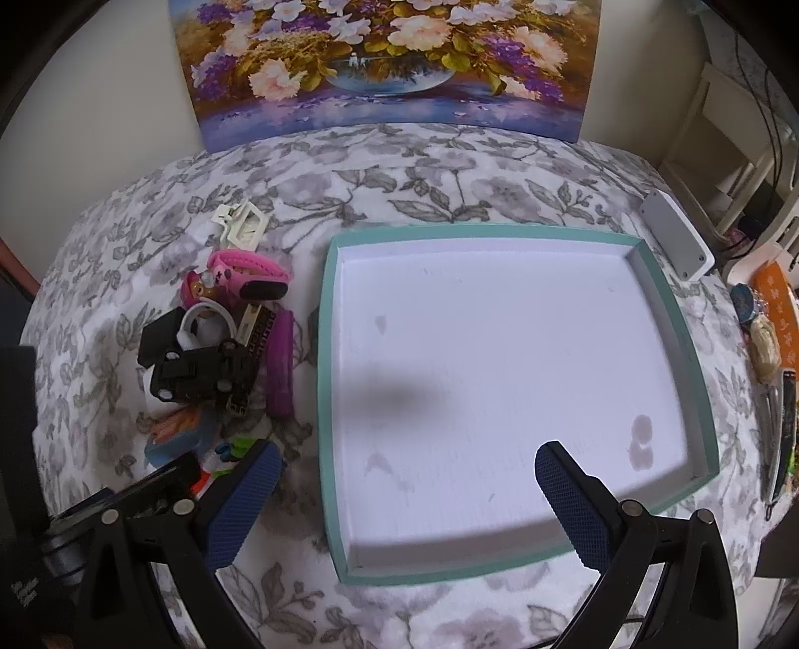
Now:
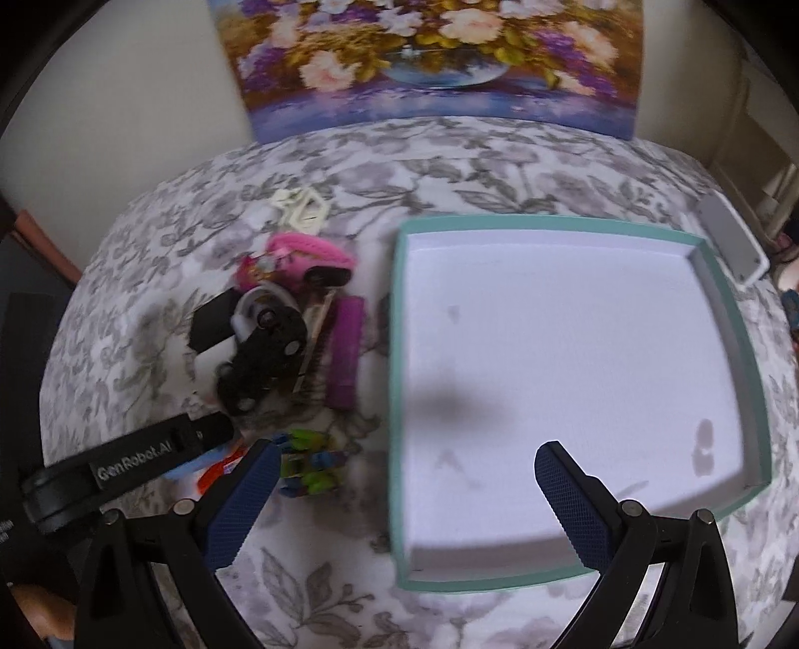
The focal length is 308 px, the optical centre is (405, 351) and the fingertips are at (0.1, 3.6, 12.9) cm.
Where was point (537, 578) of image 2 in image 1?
[474, 571]
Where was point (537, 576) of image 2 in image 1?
[475, 570]
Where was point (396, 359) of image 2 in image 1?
[325, 369]
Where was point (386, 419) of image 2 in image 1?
[317, 427]
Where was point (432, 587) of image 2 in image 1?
[374, 582]
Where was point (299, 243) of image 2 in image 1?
[237, 259]
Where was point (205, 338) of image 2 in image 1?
[153, 354]
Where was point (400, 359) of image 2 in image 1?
[329, 368]
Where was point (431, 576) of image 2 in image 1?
[372, 571]
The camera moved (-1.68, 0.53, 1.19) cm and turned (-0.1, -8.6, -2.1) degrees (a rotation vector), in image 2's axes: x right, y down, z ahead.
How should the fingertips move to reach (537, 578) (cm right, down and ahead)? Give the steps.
Match in image 1: (474, 571)
Lens distortion: too large to triangulate
Depth ≈ 11.4 cm
Right of the camera ≈ 6.7 cm
Down from the camera ≈ 11.6 cm
From the fingertips = (right, down, depth) − fingertips = (6.7, 11.6, 11.4) − (0.1, 3.6, 12.9) = (6.6, 8.0, -1.5) cm
Between the fingers? no
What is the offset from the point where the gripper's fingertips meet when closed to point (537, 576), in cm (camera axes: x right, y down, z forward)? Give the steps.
Match in image 1: (475, 570)
Lens distortion: too large to triangulate
Depth ≈ 11.6 cm
Right of the camera ≈ 6.8 cm
Down from the camera ≈ 11.6 cm
From the fingertips = (right, down, depth) − fingertips = (6.8, 11.6, 11.6) − (0.1, 3.6, 12.9) = (6.7, 8.0, -1.3) cm
Between the fingers? no
